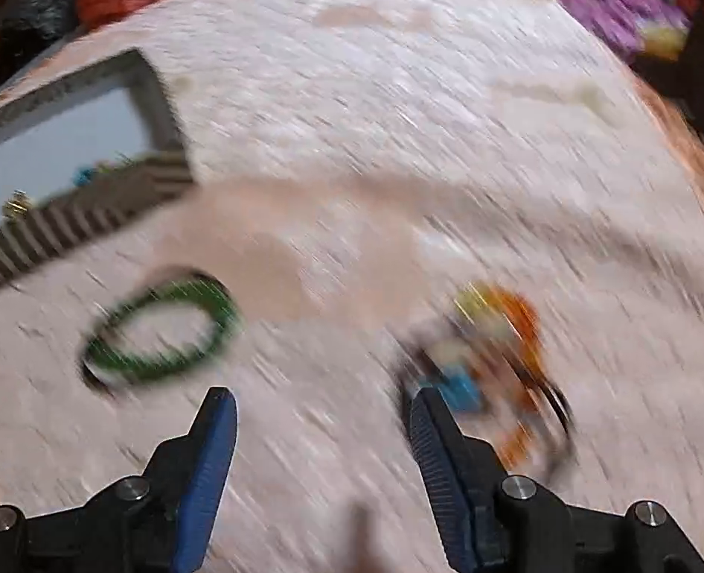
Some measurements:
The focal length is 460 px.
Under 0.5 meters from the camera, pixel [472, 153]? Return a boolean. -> True
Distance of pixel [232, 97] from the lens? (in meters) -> About 0.340 meters.
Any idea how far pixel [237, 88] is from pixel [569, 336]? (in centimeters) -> ~31.5 centimeters
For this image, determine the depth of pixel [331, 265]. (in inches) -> 8.4 inches.
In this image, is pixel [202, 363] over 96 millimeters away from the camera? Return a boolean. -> True
